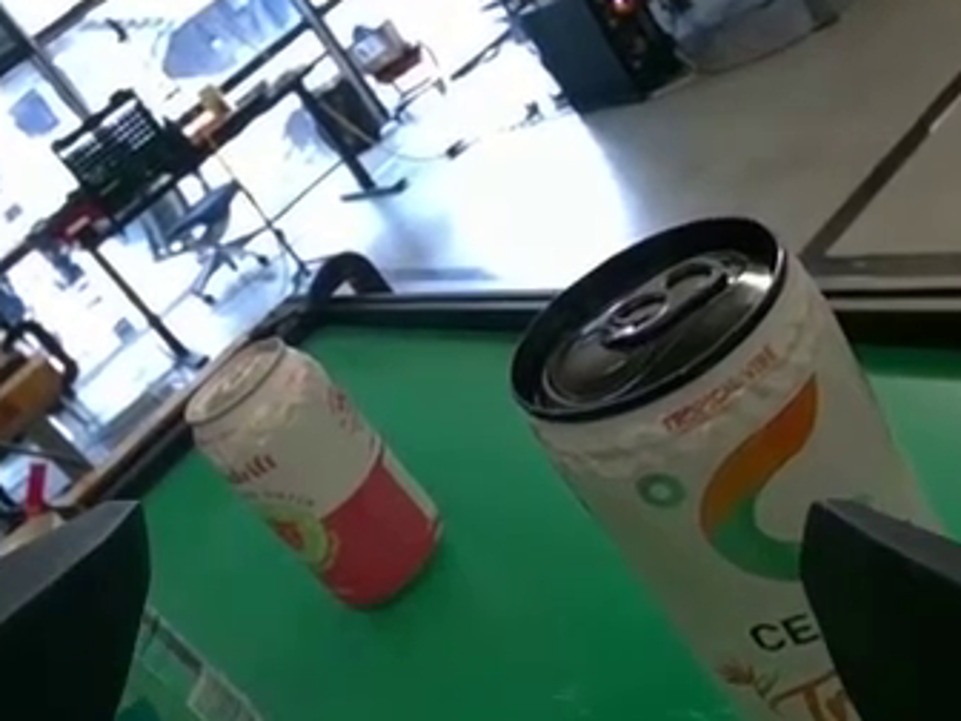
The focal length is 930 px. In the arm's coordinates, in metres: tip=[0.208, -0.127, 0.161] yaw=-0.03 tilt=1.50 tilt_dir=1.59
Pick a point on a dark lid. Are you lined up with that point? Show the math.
Dark lid: at (713, 293)
Going straight down, the gripper lands: below the image
Gap right in the image ≈ 0.040 m
Gap up in the image ≈ 0.064 m
Image right, in the arm's axes = (cos(yaw), sin(yaw)) = (cos(-0.03), sin(-0.03)) = (1.000, -0.030)
Image up, in the arm's axes = (-sin(yaw), cos(yaw)) = (0.030, 1.000)
Move = gap right × image right + gap up × image up = 0.040 × (1.000, -0.030) + 0.064 × (0.030, 1.000) = (0.042, 0.063) m
Goal = tip + move = (0.208, -0.127) + (0.042, 0.063) = (0.250, -0.064) m
Length of the move = √(0.042² + 0.063²) = 0.076 m
Lined up (within 0.02 m)? 0.076 ≥ 0.02, so no
